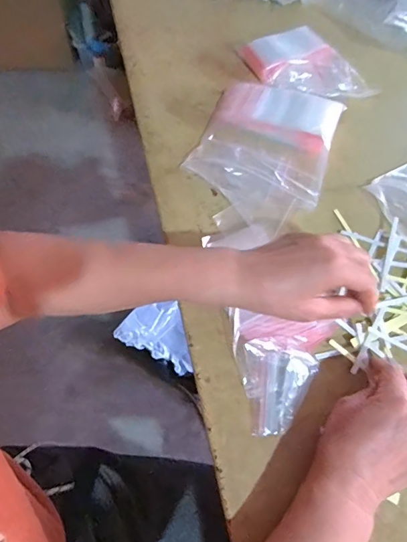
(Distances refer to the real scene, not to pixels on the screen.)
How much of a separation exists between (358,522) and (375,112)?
1.686 feet

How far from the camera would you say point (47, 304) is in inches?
13.57

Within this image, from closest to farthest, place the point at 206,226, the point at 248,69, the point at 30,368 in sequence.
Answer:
1. the point at 206,226
2. the point at 248,69
3. the point at 30,368

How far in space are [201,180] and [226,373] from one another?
243 mm

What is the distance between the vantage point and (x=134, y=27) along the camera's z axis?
639mm

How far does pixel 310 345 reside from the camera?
381mm

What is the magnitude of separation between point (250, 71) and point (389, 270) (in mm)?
366

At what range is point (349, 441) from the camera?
0.959 feet

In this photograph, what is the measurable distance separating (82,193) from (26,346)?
0.533 meters

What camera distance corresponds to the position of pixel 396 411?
11.64 inches

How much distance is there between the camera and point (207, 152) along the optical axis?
0.482 meters

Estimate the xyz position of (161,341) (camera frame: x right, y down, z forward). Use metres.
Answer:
(-0.118, 0.200, 1.101)

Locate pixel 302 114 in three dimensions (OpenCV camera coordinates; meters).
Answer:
(0.130, -0.206, 0.511)

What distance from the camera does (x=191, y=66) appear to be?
596 millimetres

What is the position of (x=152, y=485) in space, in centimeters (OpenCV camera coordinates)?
(-6.1, 25.9, 47.1)

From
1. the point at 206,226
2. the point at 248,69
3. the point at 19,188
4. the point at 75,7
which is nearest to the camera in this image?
the point at 206,226

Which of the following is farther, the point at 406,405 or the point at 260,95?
the point at 260,95

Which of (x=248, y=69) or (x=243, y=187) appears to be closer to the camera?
(x=243, y=187)

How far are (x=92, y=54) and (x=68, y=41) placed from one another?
102 mm

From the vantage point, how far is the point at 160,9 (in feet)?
2.177

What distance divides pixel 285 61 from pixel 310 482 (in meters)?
0.545

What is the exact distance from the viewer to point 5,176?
4.203ft

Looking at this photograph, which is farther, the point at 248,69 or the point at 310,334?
the point at 248,69
